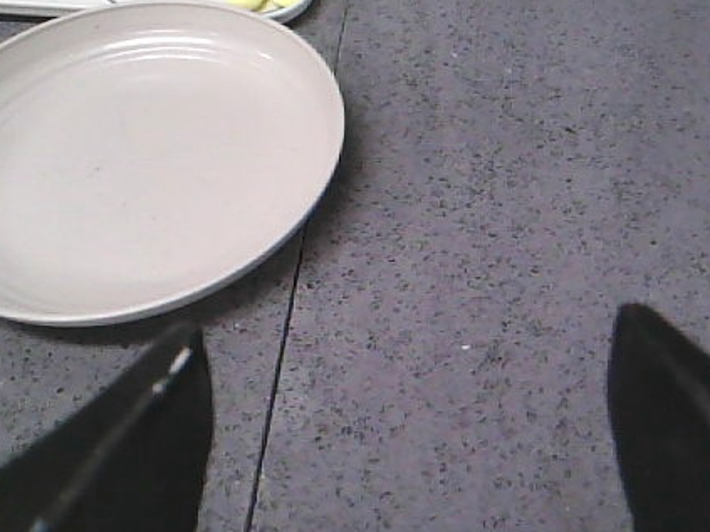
The forward distance from the fingertips along the gripper's axis to the plate at (99, 173) is 10.6 in.
Measured left/right from the fingertips, the plate at (99, 173) sits 5.9 in to the left.
